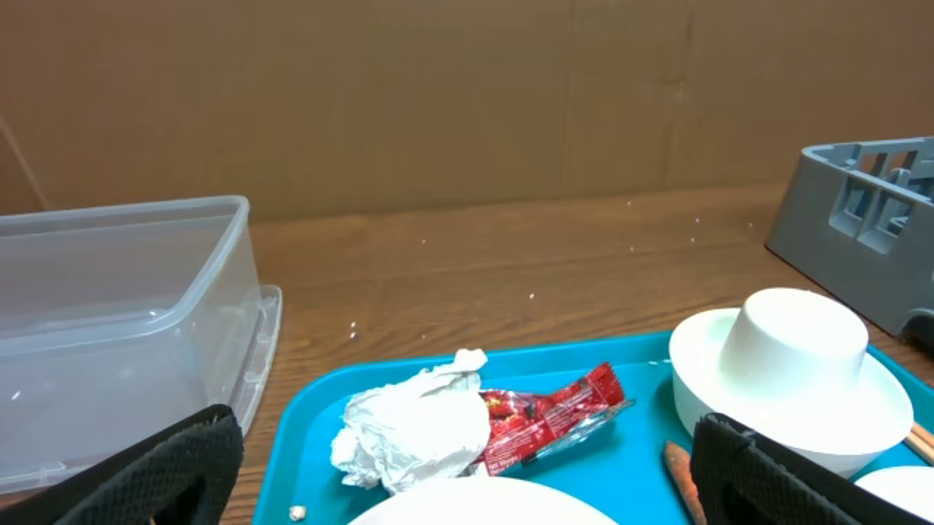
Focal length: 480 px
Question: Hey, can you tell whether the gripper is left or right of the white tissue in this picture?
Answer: Right

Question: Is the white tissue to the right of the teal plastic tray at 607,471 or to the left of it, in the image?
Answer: Left

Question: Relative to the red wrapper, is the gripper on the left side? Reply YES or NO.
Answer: YES

